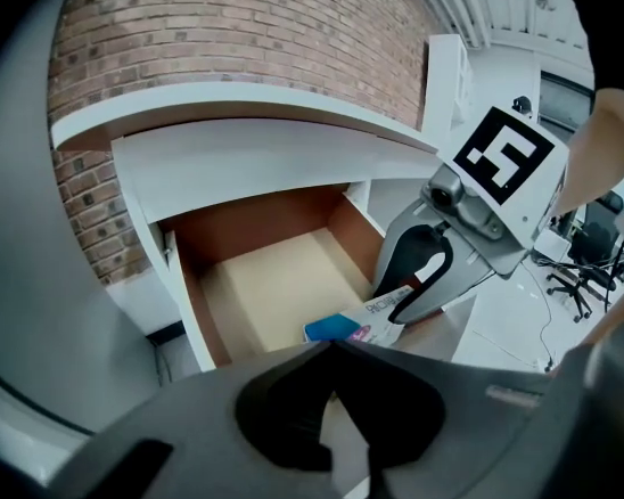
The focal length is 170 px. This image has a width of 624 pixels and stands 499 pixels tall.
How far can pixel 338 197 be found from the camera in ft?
1.088

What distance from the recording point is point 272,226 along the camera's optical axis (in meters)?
0.294

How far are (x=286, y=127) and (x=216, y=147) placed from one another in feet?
0.245

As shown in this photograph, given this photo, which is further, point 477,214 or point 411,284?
point 411,284

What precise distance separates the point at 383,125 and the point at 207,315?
0.318 metres

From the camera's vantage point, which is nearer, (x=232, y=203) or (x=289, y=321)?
(x=232, y=203)

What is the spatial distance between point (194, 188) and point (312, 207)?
204 mm

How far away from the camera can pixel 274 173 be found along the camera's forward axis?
186 mm

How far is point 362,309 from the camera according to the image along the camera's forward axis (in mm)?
150

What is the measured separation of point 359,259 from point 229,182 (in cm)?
26.8

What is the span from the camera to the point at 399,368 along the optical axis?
5.6 centimetres

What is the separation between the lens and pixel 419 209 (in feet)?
0.488

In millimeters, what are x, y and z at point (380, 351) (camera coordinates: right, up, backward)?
(37, -56, -81)

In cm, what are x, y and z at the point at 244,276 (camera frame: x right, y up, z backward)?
(-11.5, -4.5, -28.3)

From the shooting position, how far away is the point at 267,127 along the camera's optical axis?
154 millimetres

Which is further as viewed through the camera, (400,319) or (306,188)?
(306,188)

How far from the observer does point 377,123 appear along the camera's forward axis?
0.157 metres

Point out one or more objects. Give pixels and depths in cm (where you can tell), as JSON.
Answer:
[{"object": "brick wall", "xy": [211, 27]}, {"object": "box", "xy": [352, 328], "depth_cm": 13.4}]
